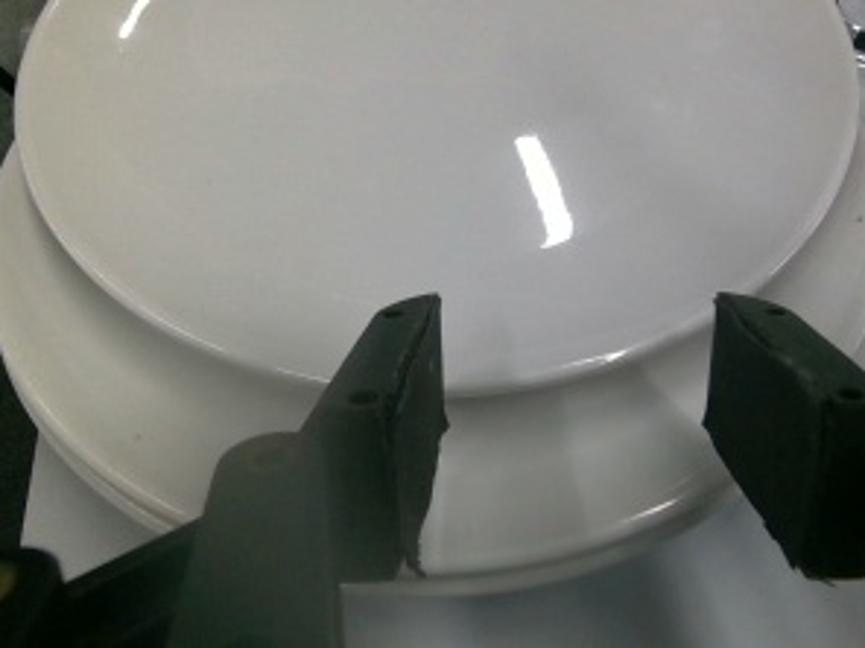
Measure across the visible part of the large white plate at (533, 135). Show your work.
True size ≈ 16.1 cm
Edges: (27, 173), (843, 173)
Size in the image = 843 - 27 = 816 px
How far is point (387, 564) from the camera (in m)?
0.072
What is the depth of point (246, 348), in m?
0.100
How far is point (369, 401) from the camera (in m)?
0.071
